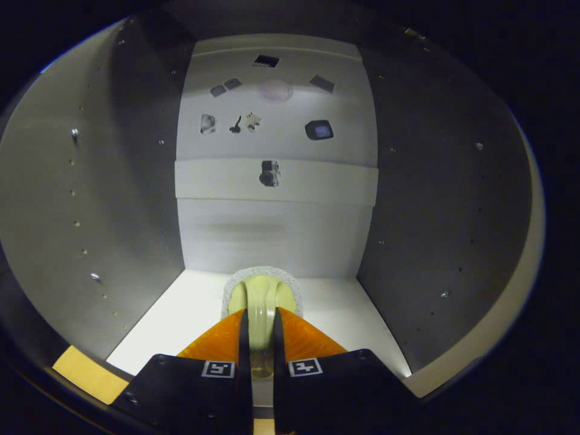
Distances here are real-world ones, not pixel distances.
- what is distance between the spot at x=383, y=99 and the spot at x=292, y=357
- 0.409 m
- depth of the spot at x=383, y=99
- 0.255 m
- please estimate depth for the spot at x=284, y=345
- 0.085 m
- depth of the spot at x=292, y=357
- 0.073 m
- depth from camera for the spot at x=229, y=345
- 0.081 m
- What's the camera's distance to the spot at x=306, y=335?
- 0.097 m
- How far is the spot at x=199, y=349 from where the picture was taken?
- 0.071 m
